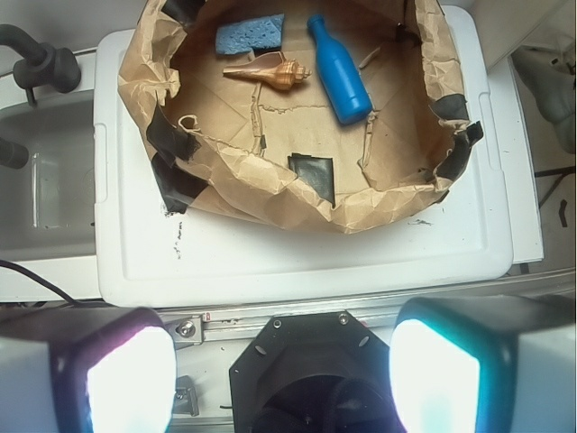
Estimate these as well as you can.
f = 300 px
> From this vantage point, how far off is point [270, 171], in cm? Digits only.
18.5
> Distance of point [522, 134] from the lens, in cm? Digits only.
30.8
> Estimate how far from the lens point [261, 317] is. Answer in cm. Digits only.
30.8
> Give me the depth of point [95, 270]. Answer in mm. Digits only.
335
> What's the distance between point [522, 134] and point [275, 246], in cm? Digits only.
30.2
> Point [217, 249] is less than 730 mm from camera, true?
Yes.
